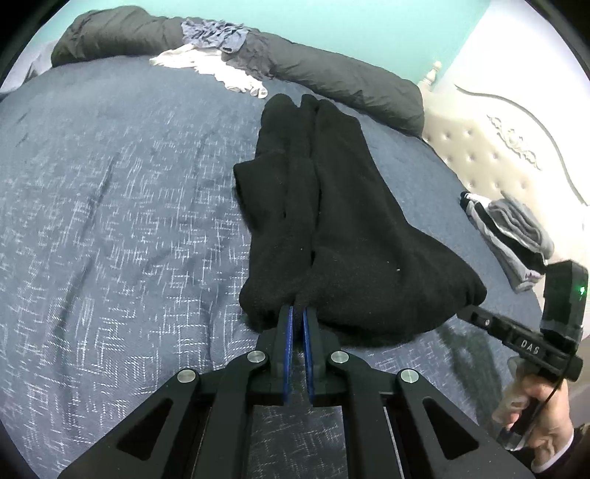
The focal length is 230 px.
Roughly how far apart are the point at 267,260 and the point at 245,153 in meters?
0.19

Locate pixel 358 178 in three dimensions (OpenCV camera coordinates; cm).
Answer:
(6.9, -8.1, 23.7)

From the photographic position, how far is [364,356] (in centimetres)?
16.5

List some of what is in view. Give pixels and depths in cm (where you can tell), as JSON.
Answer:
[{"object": "blue-grey cloth", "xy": [213, 33]}, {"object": "dark rolled duvet", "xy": [331, 70], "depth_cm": 71.0}, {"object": "padded headboard", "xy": [497, 154]}, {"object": "blue bedspread", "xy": [110, 220], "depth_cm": 14.1}, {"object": "white garment", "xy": [221, 70], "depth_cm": 48.5}, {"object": "black fleece garment", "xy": [331, 206], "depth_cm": 19.6}]

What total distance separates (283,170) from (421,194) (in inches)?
17.50

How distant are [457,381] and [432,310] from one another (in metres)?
0.12

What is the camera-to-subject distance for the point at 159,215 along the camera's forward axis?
16.8 centimetres

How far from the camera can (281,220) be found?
17.1 cm

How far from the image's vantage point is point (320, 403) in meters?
0.06

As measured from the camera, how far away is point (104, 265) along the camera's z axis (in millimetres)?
121

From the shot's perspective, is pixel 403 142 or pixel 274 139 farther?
pixel 403 142

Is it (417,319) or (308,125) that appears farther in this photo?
(308,125)

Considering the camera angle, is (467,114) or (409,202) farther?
(467,114)

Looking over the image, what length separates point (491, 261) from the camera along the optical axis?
1.540ft

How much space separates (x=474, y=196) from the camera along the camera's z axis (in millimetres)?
613

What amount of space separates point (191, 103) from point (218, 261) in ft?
1.08

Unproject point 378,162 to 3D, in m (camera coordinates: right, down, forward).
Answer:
(0.196, -0.215, 0.494)

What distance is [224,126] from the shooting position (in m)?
0.30
